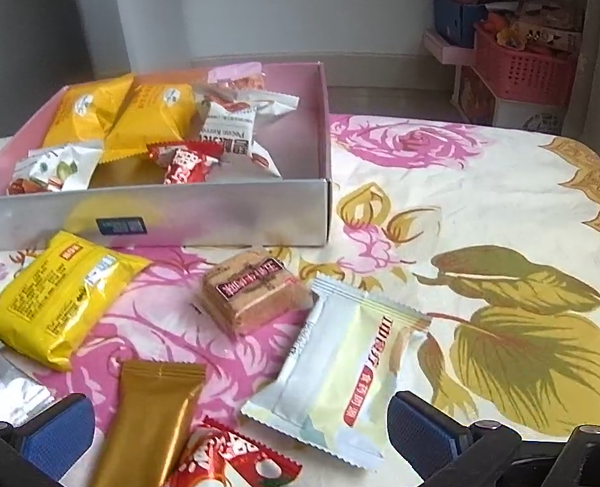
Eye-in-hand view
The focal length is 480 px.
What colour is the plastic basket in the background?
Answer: Pinkish red
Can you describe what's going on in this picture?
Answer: A gripper is reaching over a table spread with a flowery cloth, where several wrapped snacks are lying loose. Behind them is an open box holding more packets, and a plastic basket and other items sit in the background.
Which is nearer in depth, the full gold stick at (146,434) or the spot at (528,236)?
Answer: the full gold stick
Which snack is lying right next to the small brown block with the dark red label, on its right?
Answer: A pale packet with red lettering is next to it on the right.
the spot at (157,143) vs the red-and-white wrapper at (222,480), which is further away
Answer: the spot at (157,143)
